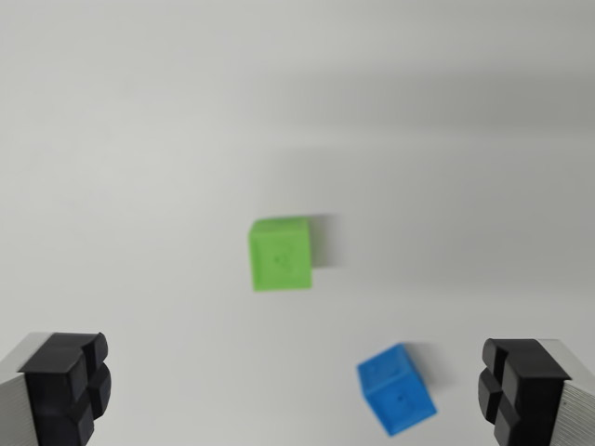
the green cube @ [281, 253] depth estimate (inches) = 17
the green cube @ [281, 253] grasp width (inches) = 2
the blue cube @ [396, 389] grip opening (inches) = 2
